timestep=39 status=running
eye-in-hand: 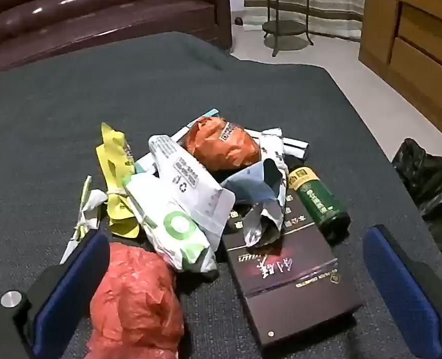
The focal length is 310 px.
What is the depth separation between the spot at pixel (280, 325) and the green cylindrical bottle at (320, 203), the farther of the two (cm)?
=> 4 cm
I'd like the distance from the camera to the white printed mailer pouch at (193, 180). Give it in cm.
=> 18 cm
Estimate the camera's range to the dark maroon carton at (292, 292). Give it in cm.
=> 14 cm
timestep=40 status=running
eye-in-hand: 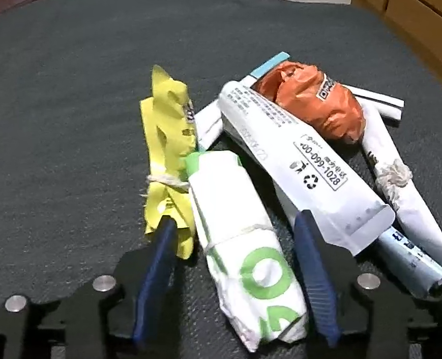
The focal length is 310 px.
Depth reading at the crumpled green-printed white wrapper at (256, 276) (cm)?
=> 10 cm
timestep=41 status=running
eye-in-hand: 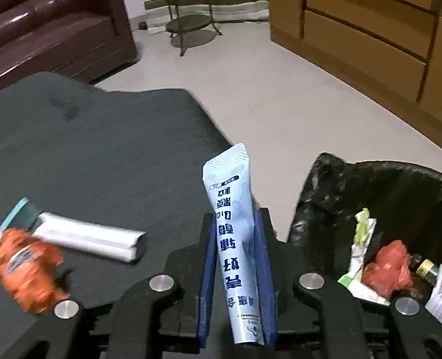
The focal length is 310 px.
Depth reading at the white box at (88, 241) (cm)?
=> 18 cm
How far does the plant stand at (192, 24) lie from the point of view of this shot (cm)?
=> 167 cm
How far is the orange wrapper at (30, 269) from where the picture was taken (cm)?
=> 14 cm
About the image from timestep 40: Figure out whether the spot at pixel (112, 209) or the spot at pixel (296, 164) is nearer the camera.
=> The spot at pixel (296, 164)
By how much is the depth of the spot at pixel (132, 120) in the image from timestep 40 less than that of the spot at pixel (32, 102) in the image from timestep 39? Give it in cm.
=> 17 cm
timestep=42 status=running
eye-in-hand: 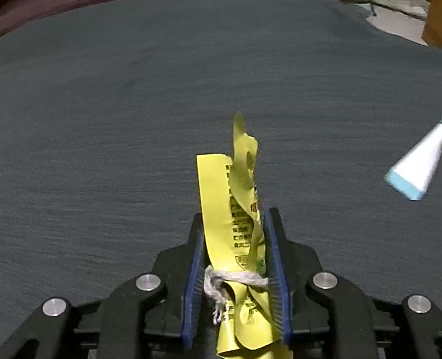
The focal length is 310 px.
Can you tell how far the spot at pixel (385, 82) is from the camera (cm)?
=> 23 cm
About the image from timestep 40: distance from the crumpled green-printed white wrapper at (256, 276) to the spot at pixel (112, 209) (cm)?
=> 8 cm
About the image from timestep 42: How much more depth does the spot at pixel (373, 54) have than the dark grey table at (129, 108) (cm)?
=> 4 cm
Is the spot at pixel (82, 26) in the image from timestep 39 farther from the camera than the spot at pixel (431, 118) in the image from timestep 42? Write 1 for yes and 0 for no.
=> 1
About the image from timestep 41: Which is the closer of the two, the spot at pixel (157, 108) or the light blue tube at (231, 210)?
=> The light blue tube at (231, 210)
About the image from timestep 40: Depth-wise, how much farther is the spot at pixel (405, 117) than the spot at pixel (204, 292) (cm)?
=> 5 cm
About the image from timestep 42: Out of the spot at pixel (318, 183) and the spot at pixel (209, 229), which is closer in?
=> The spot at pixel (209, 229)
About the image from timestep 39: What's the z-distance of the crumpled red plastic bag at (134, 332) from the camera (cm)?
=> 12 cm
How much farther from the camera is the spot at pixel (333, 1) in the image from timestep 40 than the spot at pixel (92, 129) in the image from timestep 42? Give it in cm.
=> 130 cm
